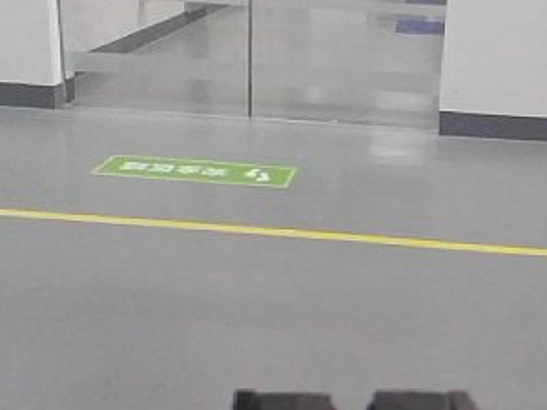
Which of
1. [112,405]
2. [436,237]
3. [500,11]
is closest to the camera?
[112,405]

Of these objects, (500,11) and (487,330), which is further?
(500,11)

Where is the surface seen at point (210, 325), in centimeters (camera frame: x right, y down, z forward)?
(-15.2, 29.8, 224.3)

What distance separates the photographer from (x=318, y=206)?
3.115m

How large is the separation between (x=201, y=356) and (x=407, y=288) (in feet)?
2.145

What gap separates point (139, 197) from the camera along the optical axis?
125.11 inches

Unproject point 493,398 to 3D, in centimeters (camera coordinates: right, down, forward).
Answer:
(47.3, 41.8, 191.3)

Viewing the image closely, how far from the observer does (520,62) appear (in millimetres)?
4008

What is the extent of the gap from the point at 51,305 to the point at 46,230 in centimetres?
56.9

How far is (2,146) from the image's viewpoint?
3798 mm

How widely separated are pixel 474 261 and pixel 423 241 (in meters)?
0.201

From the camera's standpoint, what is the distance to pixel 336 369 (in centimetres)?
203.6

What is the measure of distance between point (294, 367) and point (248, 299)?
0.383 m

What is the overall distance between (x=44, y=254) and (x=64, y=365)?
27.10 inches

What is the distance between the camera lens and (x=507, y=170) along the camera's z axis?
359.5 centimetres

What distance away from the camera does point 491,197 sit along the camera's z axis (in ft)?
10.602

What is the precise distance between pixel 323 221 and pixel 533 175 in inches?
40.72

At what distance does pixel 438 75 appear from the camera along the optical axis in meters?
4.135

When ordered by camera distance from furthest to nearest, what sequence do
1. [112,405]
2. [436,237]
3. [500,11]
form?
[500,11] > [436,237] > [112,405]

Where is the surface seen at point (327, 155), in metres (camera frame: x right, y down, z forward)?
(0.226, -0.203, 3.752)

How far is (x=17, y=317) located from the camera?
2285 mm

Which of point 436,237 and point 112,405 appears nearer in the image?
point 112,405
